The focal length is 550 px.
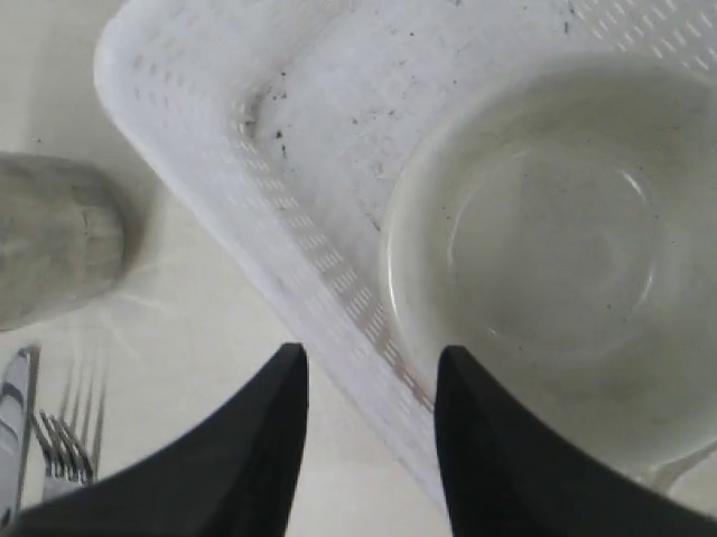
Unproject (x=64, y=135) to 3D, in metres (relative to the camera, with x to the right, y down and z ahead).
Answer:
(-0.130, -0.050, 0.248)

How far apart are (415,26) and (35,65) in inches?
6.60

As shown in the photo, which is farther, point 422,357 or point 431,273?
point 431,273

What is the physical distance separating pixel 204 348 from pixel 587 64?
18.9cm

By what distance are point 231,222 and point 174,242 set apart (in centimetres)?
9.8

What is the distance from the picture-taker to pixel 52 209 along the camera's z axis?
0.197 m

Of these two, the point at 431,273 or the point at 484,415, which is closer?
the point at 484,415

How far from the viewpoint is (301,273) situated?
0.581 feet

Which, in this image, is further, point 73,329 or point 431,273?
point 73,329

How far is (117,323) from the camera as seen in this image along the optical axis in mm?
252

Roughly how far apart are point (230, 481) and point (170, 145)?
0.119 m

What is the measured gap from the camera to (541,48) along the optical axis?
21.8 cm

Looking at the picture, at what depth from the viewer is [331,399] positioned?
24.2 centimetres

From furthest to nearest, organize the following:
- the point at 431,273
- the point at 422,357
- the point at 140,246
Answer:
the point at 140,246 > the point at 431,273 > the point at 422,357

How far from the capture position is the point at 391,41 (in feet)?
0.741

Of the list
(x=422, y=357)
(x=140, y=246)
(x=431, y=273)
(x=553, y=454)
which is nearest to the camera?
(x=553, y=454)

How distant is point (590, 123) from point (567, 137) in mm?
11

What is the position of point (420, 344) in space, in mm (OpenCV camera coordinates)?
(21, 32, 184)

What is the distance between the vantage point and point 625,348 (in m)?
0.221

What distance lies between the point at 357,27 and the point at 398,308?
12.0cm

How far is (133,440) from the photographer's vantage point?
0.256m

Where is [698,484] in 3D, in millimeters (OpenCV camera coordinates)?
(137, 96, 223)

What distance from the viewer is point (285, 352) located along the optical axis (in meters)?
0.114
